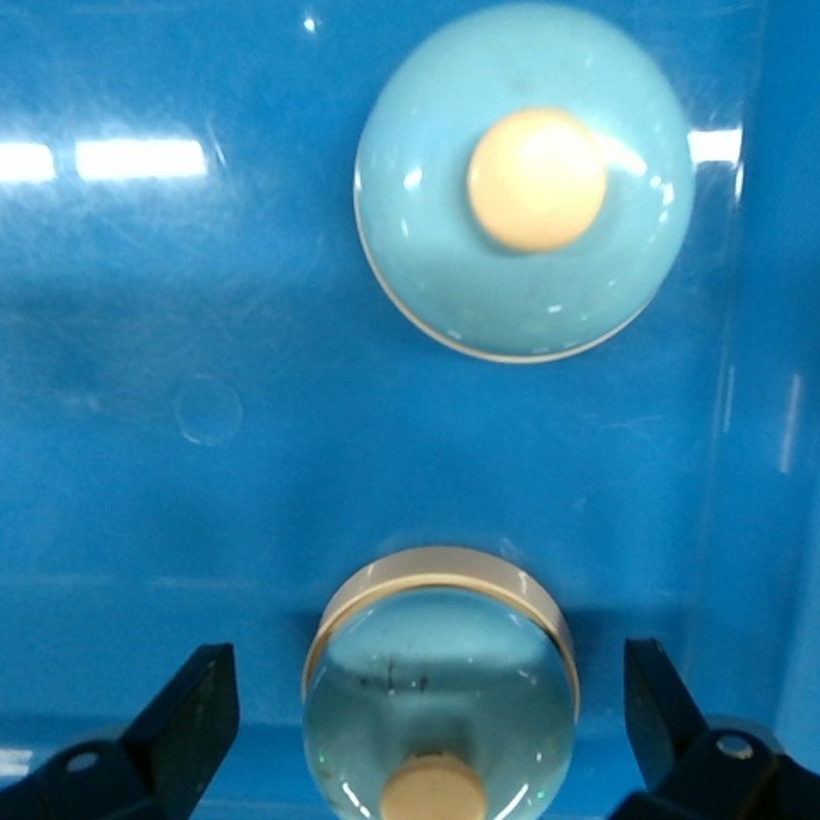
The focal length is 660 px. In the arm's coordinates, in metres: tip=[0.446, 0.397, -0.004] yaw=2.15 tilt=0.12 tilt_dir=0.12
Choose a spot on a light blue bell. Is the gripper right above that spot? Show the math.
Light blue bell: pixel (441, 682)
Where the gripper would land: (430, 653)
Offset right in the image ≈ 0.005 m
Offset up in the image ≈ 0.016 m (measured parallel to the ground, though from here the point appears below the landing spot)
Image right, in the arm's axes = (cos(yaw), sin(yaw)) = (cos(2.15), sin(2.15)) = (-0.547, 0.837)
Image up, in the arm's axes = (-sin(yaw), cos(yaw)) = (-0.837, -0.547)
Move = offset right × image right + offset up × image up = 0.005 × (-0.547, 0.837) + 0.016 × (-0.837, -0.547) = (-0.016, -0.005) m
Goal = tip + move = (0.446, 0.397) + (-0.016, -0.005) = (0.430, 0.392) m
Length of the move = √((-0.016)² + (-0.005)²) = 0.017 m
Lined up (within 0.02 m)? 0.017 < 0.02, so yes
